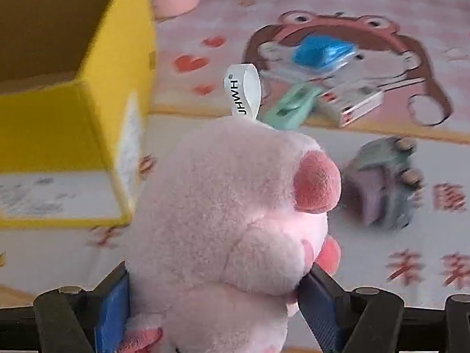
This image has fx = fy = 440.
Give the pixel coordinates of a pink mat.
(466, 135)

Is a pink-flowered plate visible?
no

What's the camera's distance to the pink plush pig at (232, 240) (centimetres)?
11.8

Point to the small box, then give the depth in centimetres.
(353, 104), 35.0 cm

